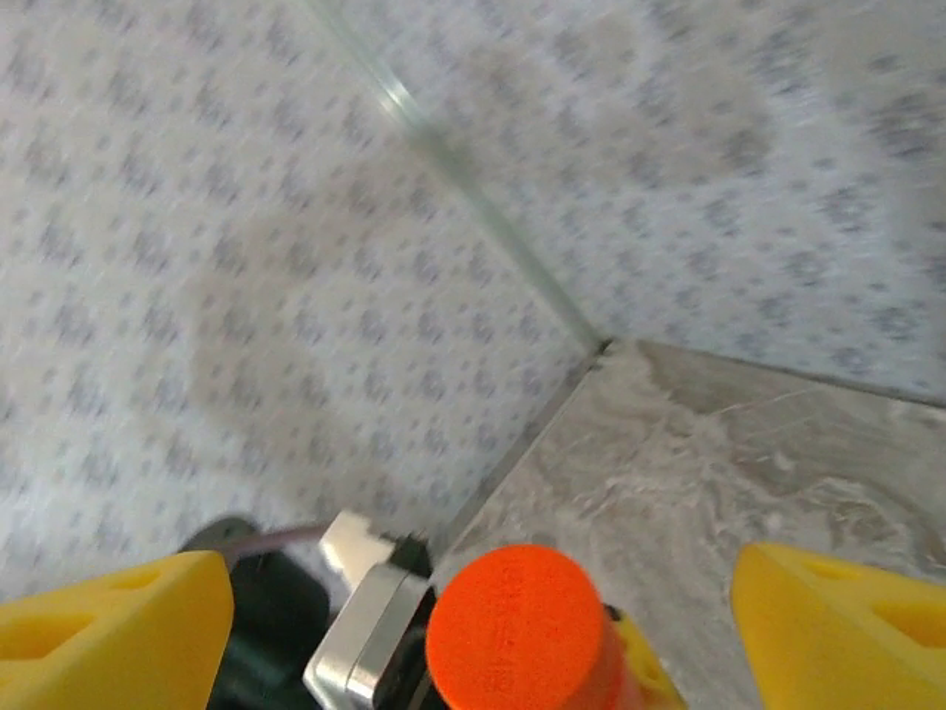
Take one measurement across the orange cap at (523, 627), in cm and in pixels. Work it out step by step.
Physical size ≈ 4.9 cm
Endpoints: (429, 627), (612, 627)
Size in the image = 612 - 429 = 183 px
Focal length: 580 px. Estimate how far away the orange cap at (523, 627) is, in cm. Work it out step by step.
Depth = focal length · physical size / size in the image = 580 · 4.9 / 183 = 15.5 cm
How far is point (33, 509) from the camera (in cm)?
65.5
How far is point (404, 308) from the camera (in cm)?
82.6
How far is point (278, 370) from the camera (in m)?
0.76
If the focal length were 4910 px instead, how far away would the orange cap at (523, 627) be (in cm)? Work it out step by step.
Depth = focal length · physical size / size in the image = 4910 · 4.9 / 183 = 131.5 cm
